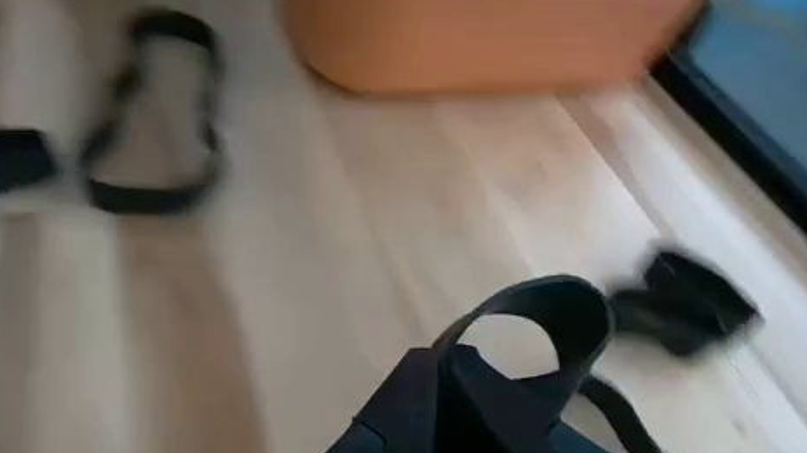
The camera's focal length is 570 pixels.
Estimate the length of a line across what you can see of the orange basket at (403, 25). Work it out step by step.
True size ≈ 24.0 cm
Edges: (288, 27), (680, 27)
Size in pixels = 680 − 288 = 392 px
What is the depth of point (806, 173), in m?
0.336
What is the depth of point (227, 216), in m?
0.251
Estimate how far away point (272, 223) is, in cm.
25.4
